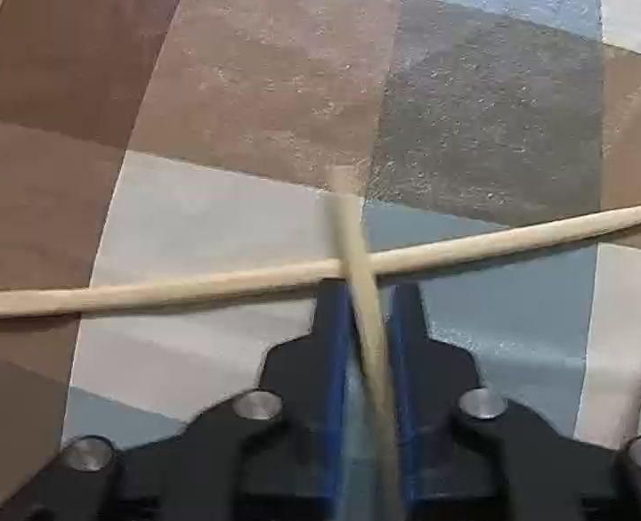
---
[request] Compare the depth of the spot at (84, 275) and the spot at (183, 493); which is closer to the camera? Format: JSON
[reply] {"estimate": "spot at (183, 493)"}
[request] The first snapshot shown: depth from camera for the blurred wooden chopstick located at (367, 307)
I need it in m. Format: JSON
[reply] {"estimate_m": 0.127}
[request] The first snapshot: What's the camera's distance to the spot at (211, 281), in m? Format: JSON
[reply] {"estimate_m": 0.129}
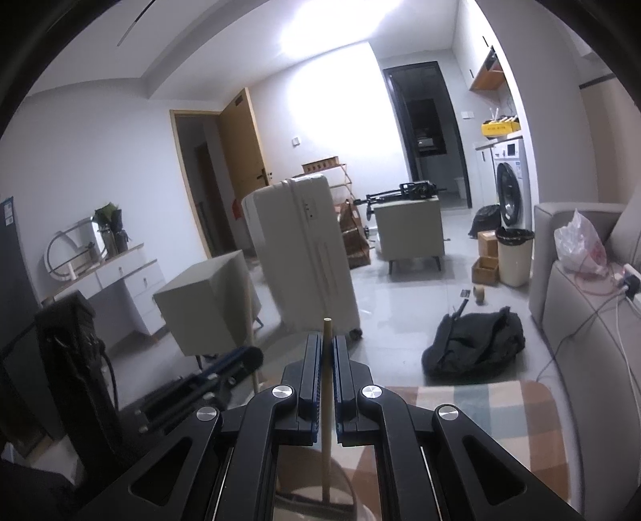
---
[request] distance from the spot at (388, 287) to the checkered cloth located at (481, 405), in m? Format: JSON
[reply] {"estimate_m": 1.245}
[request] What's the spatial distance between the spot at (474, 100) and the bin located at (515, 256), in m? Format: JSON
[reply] {"estimate_m": 2.473}
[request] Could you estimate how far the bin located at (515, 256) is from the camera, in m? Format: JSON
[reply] {"estimate_m": 1.019}
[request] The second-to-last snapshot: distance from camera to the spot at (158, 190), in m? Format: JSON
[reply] {"estimate_m": 0.134}
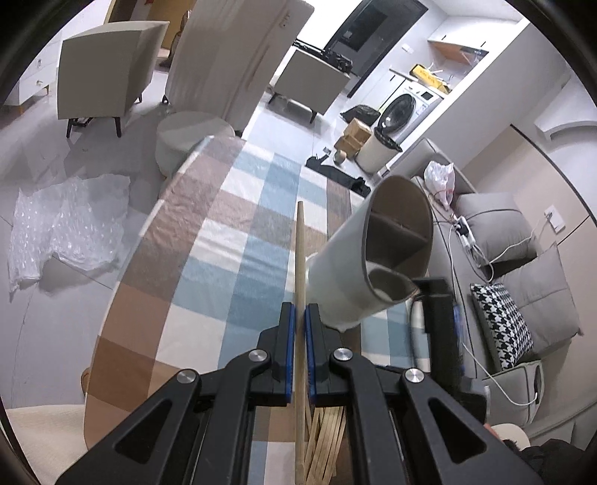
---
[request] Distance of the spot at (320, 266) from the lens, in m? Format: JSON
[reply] {"estimate_m": 0.219}
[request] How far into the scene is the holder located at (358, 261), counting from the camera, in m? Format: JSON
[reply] {"estimate_m": 0.170}
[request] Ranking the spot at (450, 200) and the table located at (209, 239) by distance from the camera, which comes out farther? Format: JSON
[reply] {"estimate": "spot at (450, 200)"}
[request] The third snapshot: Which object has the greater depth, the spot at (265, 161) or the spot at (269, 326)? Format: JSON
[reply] {"estimate": "spot at (265, 161)"}
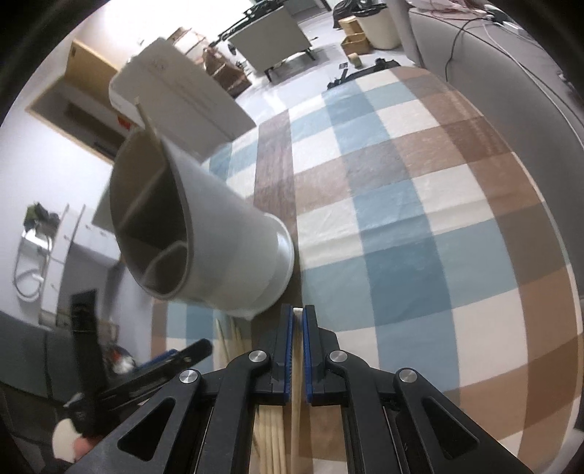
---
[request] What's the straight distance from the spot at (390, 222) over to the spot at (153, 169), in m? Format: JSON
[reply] {"estimate_m": 0.206}
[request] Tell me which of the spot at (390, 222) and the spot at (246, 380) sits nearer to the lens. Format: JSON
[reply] {"estimate": "spot at (246, 380)"}
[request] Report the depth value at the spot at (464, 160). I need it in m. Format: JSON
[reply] {"estimate_m": 0.163}
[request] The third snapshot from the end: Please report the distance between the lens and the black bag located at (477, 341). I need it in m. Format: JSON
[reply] {"estimate_m": 0.756}
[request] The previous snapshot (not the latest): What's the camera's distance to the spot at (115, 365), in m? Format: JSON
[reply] {"estimate_m": 0.140}
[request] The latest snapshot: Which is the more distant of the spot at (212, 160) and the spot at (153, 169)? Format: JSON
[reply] {"estimate": "spot at (212, 160)"}
